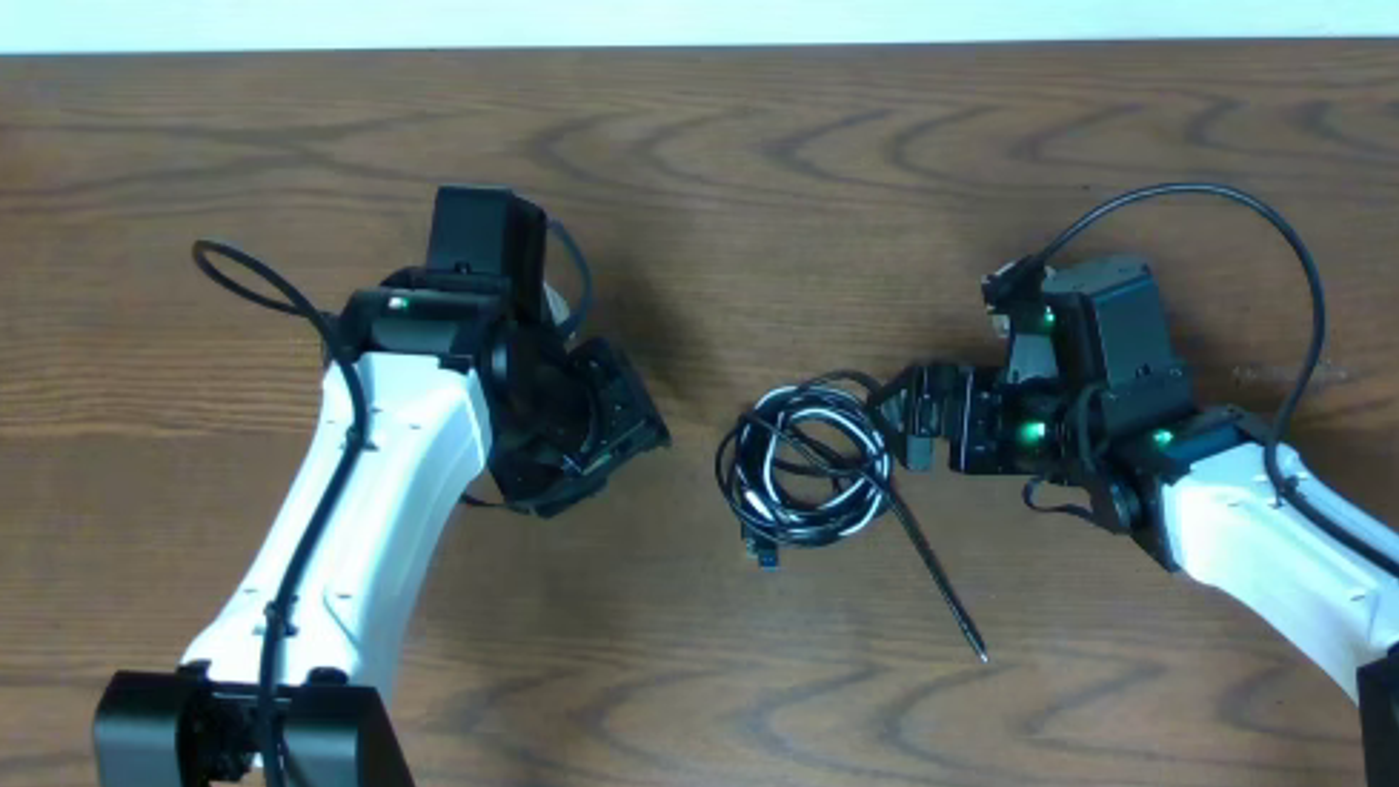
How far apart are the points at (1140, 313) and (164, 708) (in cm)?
48.7
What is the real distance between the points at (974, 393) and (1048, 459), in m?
0.060
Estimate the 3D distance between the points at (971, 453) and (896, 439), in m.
0.051
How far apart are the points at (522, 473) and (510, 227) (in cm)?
15.5
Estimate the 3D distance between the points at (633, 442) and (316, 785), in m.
0.364
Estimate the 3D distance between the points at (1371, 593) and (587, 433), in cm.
42.1
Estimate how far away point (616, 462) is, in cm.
76.4
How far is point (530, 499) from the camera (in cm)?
76.1
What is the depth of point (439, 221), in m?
0.656
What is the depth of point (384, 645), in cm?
49.7
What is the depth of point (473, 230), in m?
0.655
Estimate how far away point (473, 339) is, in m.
0.576
